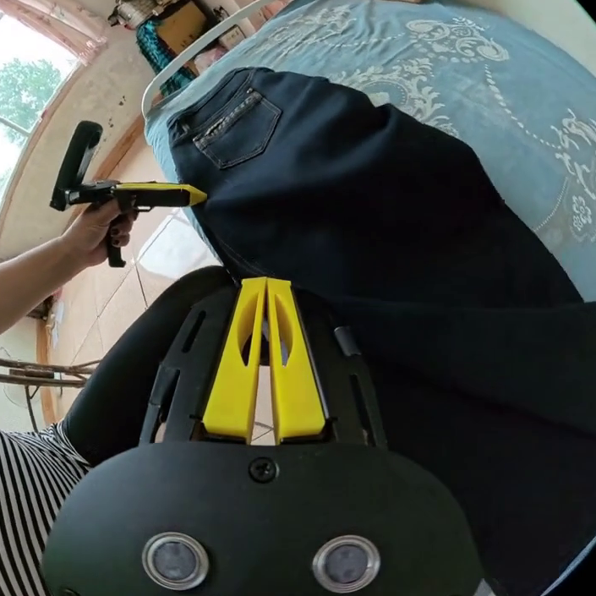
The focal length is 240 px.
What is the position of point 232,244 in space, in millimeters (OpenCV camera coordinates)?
(-75, -61, 260)

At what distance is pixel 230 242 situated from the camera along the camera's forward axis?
26.0 centimetres

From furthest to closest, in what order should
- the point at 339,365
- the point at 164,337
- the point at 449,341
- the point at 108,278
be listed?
the point at 108,278 > the point at 164,337 > the point at 449,341 > the point at 339,365

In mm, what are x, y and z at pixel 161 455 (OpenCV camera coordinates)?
(-31, 38, 43)

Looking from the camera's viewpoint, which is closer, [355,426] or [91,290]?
[355,426]

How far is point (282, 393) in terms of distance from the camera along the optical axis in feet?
0.23

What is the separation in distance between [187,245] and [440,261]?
3.899 feet

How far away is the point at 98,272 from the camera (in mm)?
1476

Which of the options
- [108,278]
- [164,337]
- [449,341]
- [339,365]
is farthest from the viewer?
[108,278]

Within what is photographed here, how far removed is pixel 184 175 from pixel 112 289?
152.5 centimetres

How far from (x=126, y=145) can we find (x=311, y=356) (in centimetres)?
276.2

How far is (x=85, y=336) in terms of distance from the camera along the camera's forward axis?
1.38m

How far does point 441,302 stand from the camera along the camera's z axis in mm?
189

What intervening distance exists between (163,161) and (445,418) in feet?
2.03

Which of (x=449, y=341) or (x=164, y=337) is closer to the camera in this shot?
(x=449, y=341)

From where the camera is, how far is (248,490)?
41 millimetres

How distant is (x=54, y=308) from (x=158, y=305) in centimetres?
323.6

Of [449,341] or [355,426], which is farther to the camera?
[449,341]

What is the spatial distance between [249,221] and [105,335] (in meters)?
1.64

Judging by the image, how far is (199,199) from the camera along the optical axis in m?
0.27

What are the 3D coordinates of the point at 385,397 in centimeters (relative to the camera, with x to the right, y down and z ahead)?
(7.4, 8.2, 18.2)

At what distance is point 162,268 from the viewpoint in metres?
1.16

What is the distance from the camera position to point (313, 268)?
226 millimetres
